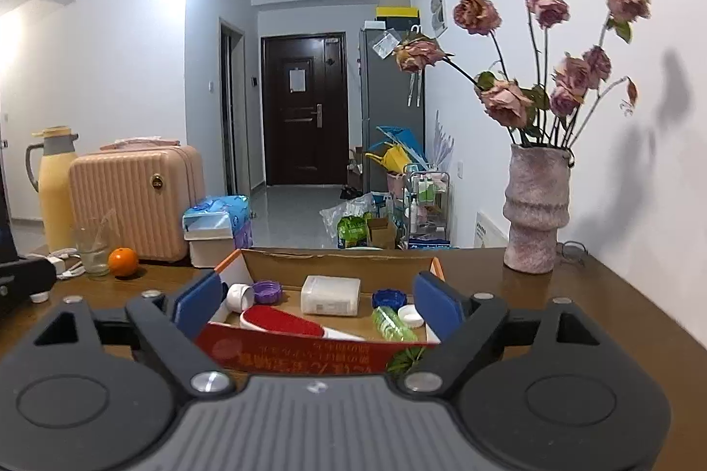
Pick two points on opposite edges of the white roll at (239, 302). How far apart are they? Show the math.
Physical size ≈ 4.6 cm
Edge pixels: (239, 283), (239, 314)
Size in the image = 314 − 283 = 31 px
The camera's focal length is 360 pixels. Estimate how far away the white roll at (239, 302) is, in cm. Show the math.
Depth = focal length × physical size / size in the image = 360 × 4.6 / 31 = 53.4 cm
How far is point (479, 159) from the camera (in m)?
1.597
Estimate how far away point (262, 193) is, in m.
4.818
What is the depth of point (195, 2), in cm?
282.4
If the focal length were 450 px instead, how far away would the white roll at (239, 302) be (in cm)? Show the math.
Depth = focal length × physical size / size in the image = 450 × 4.6 / 31 = 66.8 cm
